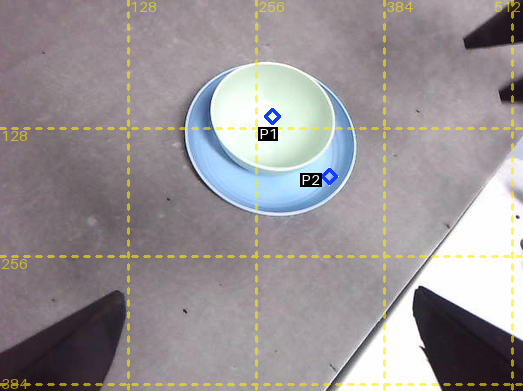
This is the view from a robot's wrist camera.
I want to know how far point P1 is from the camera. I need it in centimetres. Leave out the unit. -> 48.5
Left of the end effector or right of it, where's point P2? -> right
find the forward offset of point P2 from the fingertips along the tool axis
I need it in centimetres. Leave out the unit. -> 34.2
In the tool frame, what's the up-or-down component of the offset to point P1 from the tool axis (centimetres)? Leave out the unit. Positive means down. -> -0.7
